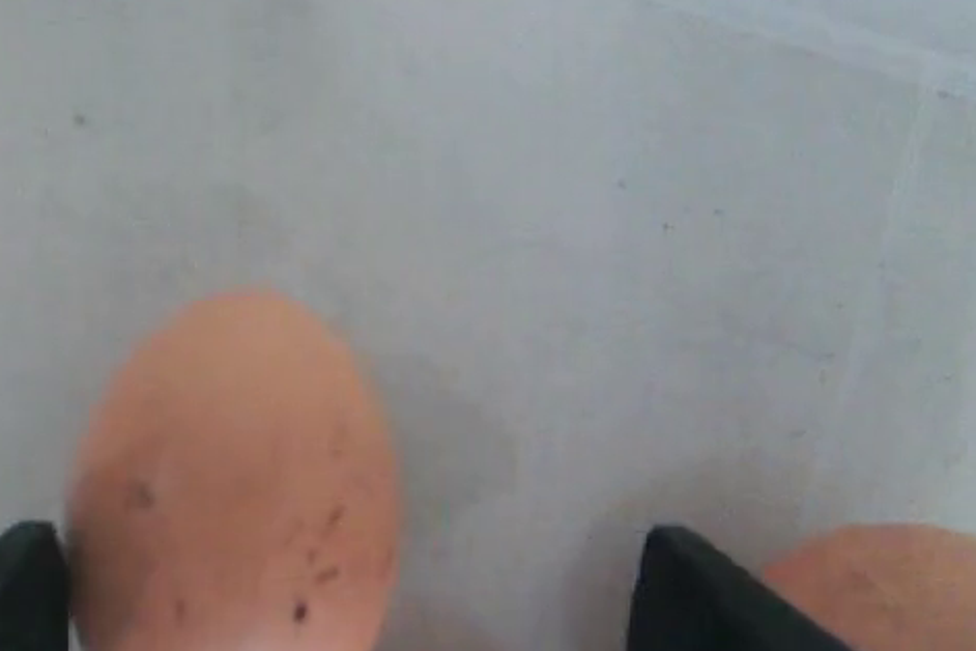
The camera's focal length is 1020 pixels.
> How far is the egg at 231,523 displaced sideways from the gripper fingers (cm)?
From here, 1.5 cm to the left.
